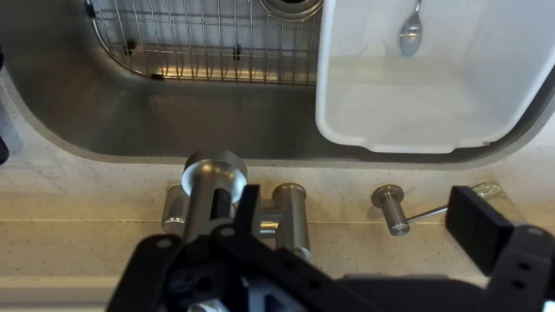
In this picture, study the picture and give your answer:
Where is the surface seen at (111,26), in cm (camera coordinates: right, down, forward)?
(-28.2, -22.0, 60.2)

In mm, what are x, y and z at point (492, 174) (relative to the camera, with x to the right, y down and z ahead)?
(343, 29, 547)

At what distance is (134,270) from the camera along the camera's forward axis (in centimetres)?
9.6

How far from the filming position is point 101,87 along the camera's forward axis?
60.3cm

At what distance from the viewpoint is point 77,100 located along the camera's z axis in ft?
1.803

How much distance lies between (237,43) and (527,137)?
0.494 m

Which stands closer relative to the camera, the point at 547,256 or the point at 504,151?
the point at 547,256

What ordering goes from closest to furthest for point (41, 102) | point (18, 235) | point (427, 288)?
point (427, 288) → point (41, 102) → point (18, 235)

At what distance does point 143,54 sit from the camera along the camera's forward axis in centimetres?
63.9

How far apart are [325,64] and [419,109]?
23.0cm

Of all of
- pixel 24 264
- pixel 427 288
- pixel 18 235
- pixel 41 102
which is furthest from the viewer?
pixel 18 235

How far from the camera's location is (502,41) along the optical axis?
0.530m

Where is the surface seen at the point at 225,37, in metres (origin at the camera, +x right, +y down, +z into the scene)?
(-0.093, -0.211, 0.626)

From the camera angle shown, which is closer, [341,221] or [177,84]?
[341,221]

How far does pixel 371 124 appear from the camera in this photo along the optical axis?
1.826 ft

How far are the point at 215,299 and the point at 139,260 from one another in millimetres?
34

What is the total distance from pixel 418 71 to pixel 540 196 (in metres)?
0.298

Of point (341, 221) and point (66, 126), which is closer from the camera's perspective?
point (66, 126)

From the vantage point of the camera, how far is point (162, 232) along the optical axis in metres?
0.568

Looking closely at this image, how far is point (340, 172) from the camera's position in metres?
0.529

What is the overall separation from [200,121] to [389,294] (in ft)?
1.767

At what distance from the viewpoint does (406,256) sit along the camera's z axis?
1.831 feet

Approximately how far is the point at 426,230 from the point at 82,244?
56.5cm
